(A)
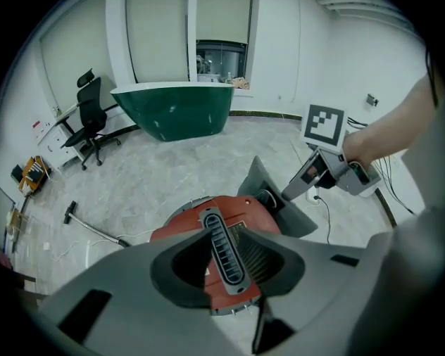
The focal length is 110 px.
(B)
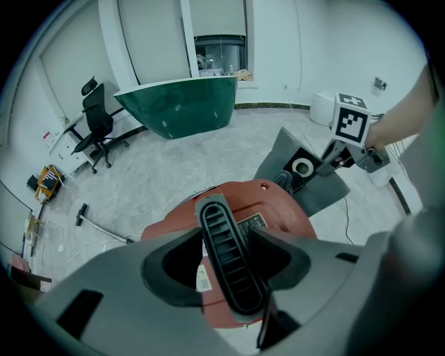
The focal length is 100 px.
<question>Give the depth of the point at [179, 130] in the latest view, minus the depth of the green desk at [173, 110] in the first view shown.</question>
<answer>180 mm</answer>
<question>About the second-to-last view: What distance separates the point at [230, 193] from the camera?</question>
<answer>approximately 732 mm</answer>
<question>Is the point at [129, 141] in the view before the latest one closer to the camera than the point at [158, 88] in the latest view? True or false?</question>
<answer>false</answer>
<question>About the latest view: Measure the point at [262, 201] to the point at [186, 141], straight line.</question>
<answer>approximately 1082 mm</answer>
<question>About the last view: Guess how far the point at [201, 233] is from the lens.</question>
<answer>approximately 88 mm</answer>
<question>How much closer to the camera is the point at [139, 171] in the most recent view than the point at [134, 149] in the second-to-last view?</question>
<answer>228 mm</answer>
